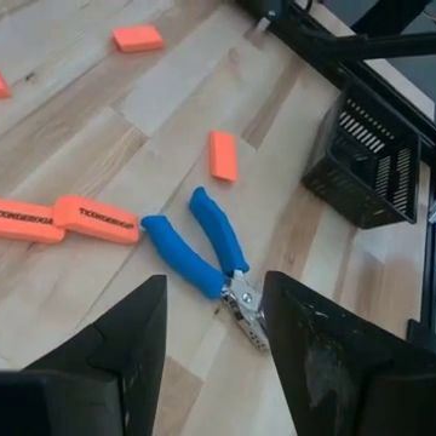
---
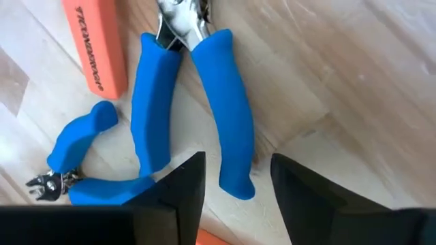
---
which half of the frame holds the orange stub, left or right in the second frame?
left
